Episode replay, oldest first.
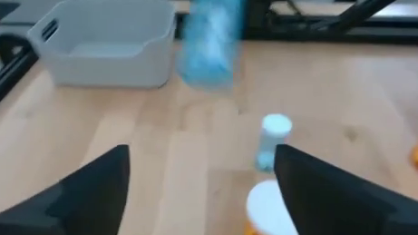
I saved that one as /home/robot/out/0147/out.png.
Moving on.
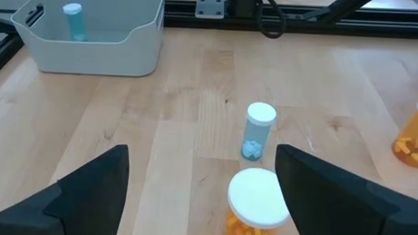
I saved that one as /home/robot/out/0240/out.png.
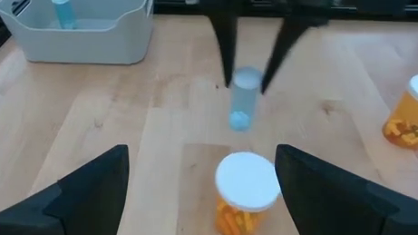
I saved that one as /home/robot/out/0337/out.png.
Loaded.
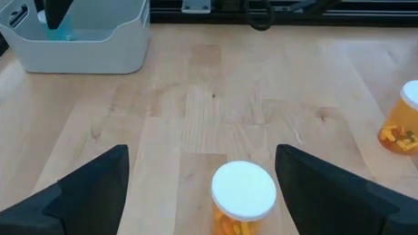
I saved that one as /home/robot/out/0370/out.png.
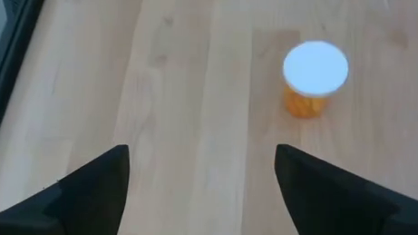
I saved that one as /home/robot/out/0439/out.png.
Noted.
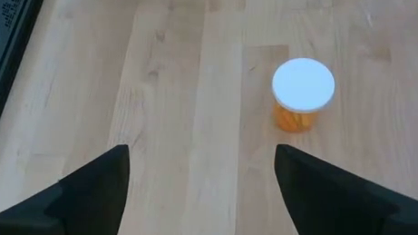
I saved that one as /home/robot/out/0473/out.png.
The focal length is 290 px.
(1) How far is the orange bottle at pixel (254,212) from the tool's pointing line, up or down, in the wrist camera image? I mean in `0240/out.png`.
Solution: Approximately 3.0 inches down.
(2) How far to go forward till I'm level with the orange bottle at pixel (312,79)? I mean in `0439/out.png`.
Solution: 4.4 inches.
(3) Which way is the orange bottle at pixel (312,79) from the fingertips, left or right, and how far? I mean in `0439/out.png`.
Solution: It's 3.5 inches right.
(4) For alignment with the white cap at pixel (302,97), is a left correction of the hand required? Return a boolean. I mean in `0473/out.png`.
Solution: False
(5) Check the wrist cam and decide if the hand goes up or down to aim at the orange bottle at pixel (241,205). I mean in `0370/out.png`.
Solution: In the picture, down.
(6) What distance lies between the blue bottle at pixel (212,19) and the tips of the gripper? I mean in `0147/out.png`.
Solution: 2.3 inches from the fingertips.
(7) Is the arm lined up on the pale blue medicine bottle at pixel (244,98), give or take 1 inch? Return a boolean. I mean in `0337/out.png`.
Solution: False
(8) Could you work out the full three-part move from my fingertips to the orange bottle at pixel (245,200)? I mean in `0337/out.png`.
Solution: About 1.3 inches right, 2.7 inches down and 2.5 inches forward.
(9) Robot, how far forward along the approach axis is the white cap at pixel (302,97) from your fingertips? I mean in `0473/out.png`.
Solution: Close to 4.4 inches.
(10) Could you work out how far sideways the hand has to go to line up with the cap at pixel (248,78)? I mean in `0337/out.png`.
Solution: Looks like 2.0 inches right.
